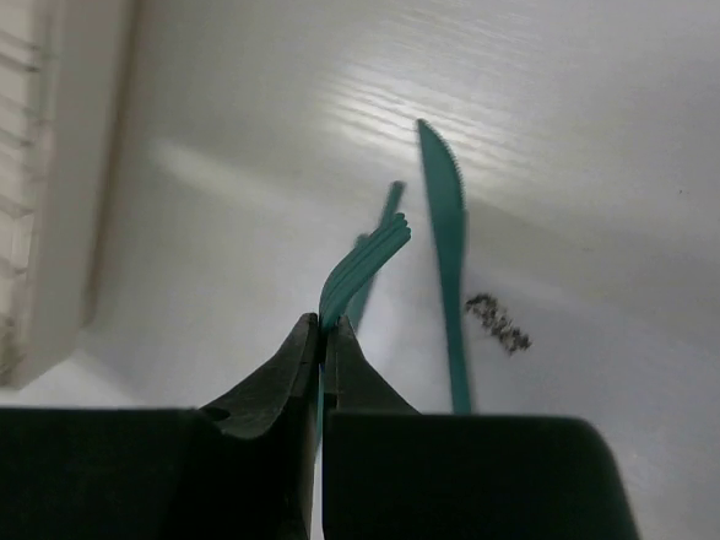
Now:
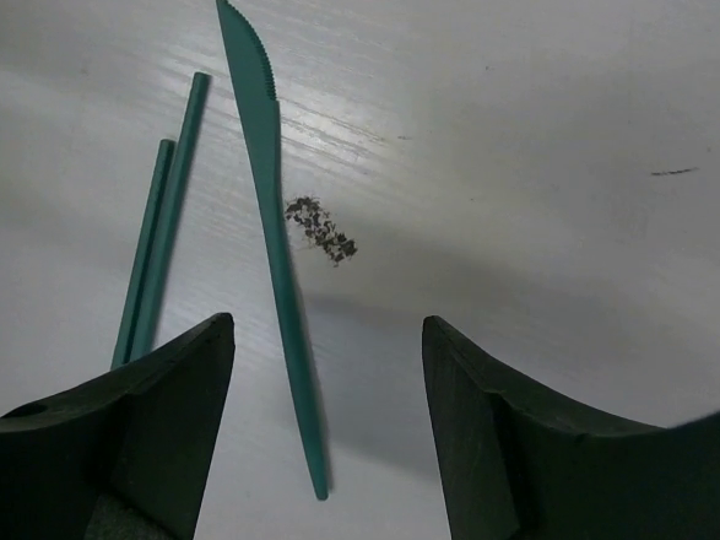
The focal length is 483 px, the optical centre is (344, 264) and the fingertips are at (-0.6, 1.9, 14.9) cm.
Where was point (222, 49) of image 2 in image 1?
[420, 164]
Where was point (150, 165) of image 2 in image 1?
[344, 252]
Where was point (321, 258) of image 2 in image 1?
[496, 347]
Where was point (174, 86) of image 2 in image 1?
[373, 188]
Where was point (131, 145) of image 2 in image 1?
[331, 236]
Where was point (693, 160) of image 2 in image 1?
out of view
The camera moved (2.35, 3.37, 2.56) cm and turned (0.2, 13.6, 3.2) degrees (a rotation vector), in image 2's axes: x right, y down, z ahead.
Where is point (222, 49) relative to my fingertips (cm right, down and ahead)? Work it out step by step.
In image 1: (420, 164)
Lens distortion: small
With the camera's turn undone = (420, 164) rotated by (-0.2, -13.6, -3.2) degrees = (299, 166)
Shift in y = 166 − 49 = 117 px
Pixels from centre = 166 − 264 = -98 px
Depth = (focal length × move down − pixels from centre × move ahead) / shift = (483 × 3.37 − (-98) × 2.56) / 117 = (1627.71 − (-250.88)) / 117 = 1878.59 / 117 = 16.1 cm
Right of the camera = (x − centre x) × depth / focal length = (222 − 344) × 16.1 / 483 = -4.1 cm
Down from the camera = (y − centre y) × depth / focal length = (49 − 264) × 16.1 / 483 = -7.2 cm
From the fingertips = (right, down, depth) − fingertips = (-4.1, -7.2, 16.1) − (-0.6, 1.9, 14.9) = (-3.5, -9.1, 1.2) cm
Between the fingers? no
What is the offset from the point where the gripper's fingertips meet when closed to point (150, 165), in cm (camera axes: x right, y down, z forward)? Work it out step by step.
In image 1: (344, 252)
Lens distortion: small
With the camera's turn undone = (344, 252) rotated by (-0.2, -13.6, -3.2) degrees = (227, 257)
Shift in y = 257 − 165 = 92 px
Pixels from centre = 257 − 264 = -7 px
Depth = (focal length × move down − pixels from centre × move ahead) / shift = (483 × 3.37 − (-7) × 2.56) / 92 = (1627.71 − (-17.92)) / 92 = 1645.63 / 92 = 17.9 cm
Right of the camera = (x − centre x) × depth / focal length = (150 − 344) × 17.9 / 483 = -7.2 cm
Down from the camera = (y − centre y) × depth / focal length = (165 − 264) × 17.9 / 483 = -3.7 cm
From the fingertips = (right, down, depth) − fingertips = (-7.2, -3.7, 17.9) − (-0.6, 1.9, 14.9) = (-6.6, -5.6, 3.0) cm
Between the fingers? no
